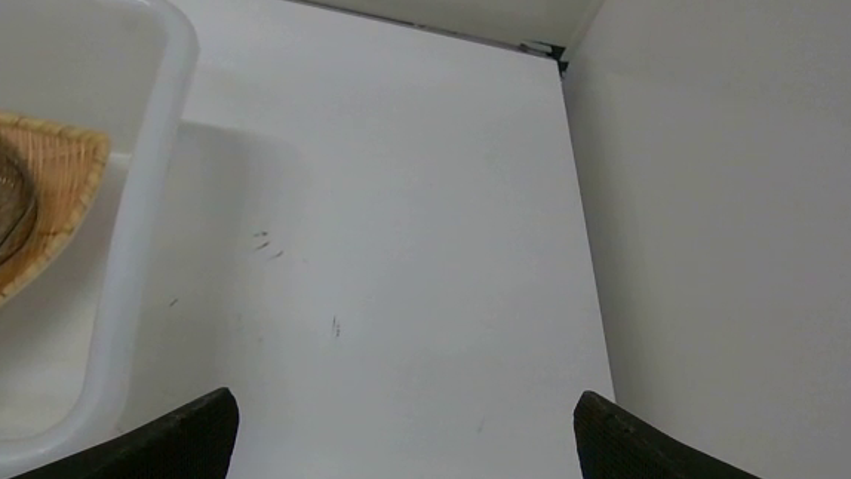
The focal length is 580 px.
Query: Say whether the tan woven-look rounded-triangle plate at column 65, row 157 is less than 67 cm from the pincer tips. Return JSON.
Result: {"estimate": true}
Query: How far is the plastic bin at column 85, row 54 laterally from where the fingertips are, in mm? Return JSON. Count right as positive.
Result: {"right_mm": -233}
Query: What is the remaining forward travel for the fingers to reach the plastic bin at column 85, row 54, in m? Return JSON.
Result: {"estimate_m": 0.318}
